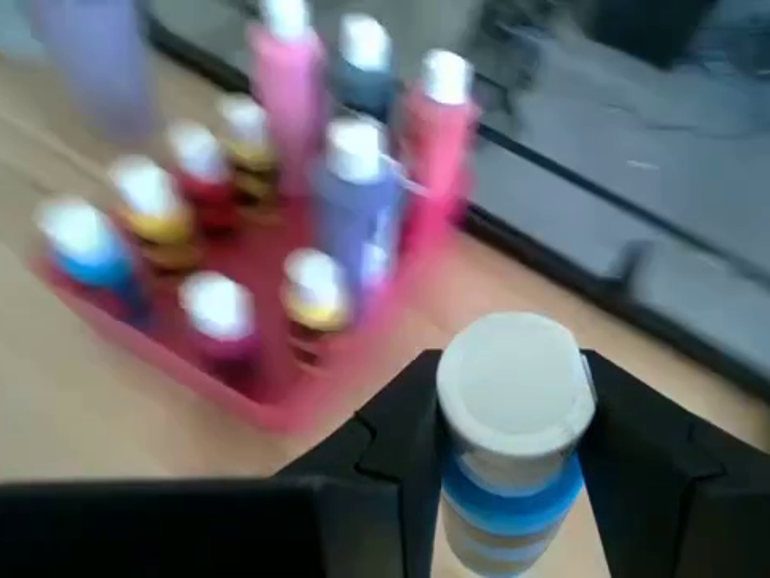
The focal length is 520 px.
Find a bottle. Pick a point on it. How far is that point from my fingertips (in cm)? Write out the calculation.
Where the fingertips would meet: at (514, 373), depth: about 10.9 cm
Bottle: at (286, 45), depth: about 35.9 cm
Ahead = object depth - fingertip depth = 35.9 - 10.9 = 25.0 cm
Right of the fingertips: about -13.3 cm
Down from the fingertips: about -18.4 cm
Straight-line distance = sqrt(ahead^2 + right^2 + down^2) = sqrt(25.0^2 + (-13.3)^2 + (-18.4)^2) = 33.8 cm
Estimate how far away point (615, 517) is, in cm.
8.1
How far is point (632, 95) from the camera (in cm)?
234.2
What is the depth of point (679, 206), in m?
1.94
